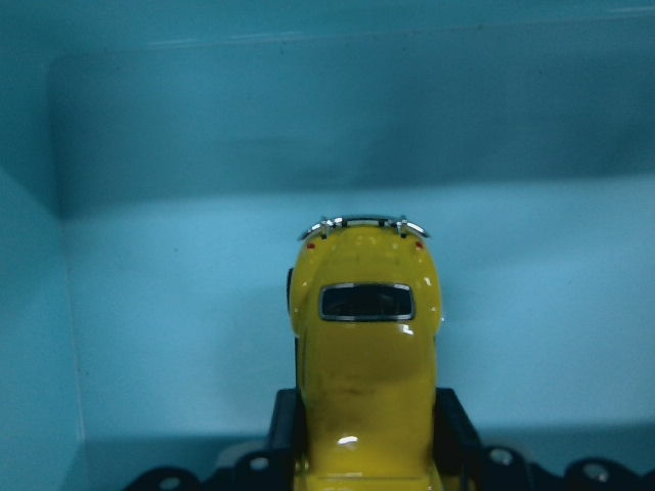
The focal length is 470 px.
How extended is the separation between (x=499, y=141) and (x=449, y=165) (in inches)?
0.81

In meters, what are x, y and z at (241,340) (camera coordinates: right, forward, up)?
(-0.039, 0.198, -0.041)

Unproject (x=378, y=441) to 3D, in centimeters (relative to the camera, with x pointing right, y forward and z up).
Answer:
(1.2, 13.2, -5.6)

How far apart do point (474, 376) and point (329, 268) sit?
0.094 meters

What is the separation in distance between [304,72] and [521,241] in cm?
10.7

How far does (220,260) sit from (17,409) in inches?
3.59

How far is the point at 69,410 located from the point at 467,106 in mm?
205

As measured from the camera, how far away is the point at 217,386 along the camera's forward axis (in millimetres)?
201

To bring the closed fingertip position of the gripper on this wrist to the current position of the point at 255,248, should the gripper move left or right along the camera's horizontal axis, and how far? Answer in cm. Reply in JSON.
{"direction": "left", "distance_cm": 4.3}

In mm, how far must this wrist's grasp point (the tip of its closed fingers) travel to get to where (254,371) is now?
60

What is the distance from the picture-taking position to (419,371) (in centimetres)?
13.3

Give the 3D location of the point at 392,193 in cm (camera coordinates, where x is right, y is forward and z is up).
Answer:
(2.3, 18.5, 1.9)

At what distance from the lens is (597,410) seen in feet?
0.635

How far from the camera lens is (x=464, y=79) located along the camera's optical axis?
0.584 feet

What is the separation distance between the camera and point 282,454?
0.115 meters

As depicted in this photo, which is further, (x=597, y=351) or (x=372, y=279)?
(x=597, y=351)

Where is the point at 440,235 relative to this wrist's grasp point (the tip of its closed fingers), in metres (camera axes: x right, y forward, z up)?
(0.032, 0.028, 0.063)

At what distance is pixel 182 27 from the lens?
6.69 inches

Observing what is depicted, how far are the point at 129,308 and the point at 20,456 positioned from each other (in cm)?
6.5

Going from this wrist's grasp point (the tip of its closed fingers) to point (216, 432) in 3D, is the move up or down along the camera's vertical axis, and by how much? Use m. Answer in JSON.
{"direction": "down", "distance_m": 0.022}

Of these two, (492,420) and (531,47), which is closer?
(531,47)

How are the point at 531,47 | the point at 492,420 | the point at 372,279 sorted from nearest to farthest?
the point at 372,279 → the point at 531,47 → the point at 492,420

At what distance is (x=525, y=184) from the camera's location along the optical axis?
0.182m

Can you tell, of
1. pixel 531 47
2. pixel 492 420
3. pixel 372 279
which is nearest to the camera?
pixel 372 279

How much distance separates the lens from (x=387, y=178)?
18.4 cm

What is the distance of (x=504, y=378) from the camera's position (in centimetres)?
19.4

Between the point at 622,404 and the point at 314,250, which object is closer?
the point at 314,250
